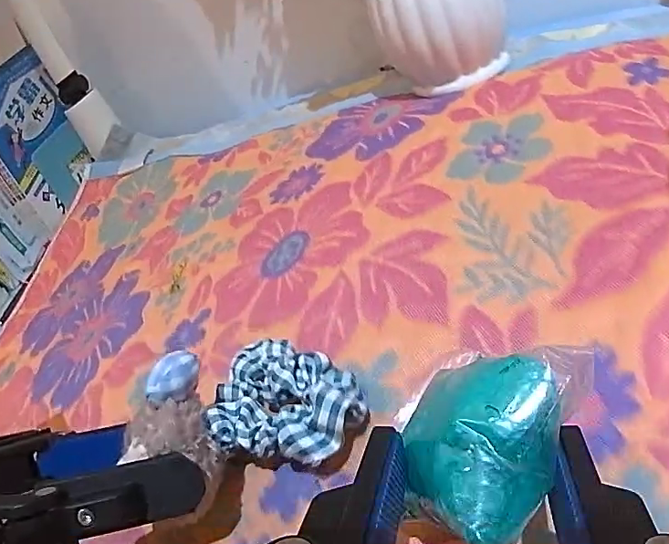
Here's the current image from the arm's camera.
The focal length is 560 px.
Operator: Where along the depth axis is the surface at column 183, row 439, counting from the camera?
Robot: About 16.6 cm from the camera.
Operator: The surface at column 287, row 42 closer than 70 cm to the lens? Write 1 for yes and 0 for no.
Robot: 1
Operator: How far away does the surface at column 428, row 343 sit from the point where this was shot?
Robot: Maybe 21.1 cm.
Operator: What's the distance from my viewpoint to the surface at column 48, row 487?
Robot: 13.8 cm.
Operator: Let me know the depth of the surface at column 193, row 233.
Robot: Looks like 39.4 cm.
